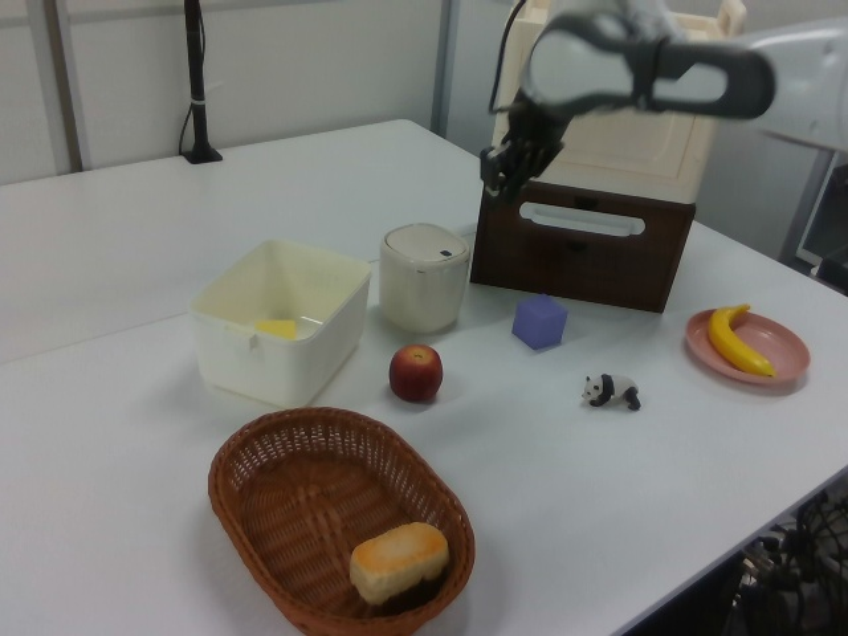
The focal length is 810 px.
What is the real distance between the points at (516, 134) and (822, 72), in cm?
40.5
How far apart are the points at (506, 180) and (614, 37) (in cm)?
29.5
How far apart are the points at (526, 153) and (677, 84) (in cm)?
32.5
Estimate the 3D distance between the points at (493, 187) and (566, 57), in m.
0.28
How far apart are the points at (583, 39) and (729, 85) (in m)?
0.16
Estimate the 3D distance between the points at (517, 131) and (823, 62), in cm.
40.2
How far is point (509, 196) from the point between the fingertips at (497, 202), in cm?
1.8
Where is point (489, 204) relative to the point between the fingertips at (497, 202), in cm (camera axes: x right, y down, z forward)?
-1.3, 0.7, -2.4
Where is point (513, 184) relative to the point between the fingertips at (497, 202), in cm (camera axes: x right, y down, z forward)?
2.0, -2.1, -1.5
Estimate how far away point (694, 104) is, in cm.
70.0
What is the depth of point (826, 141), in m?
0.67
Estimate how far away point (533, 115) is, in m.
0.96
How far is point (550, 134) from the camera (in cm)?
97.8
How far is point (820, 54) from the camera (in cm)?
64.3
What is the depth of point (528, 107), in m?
0.97
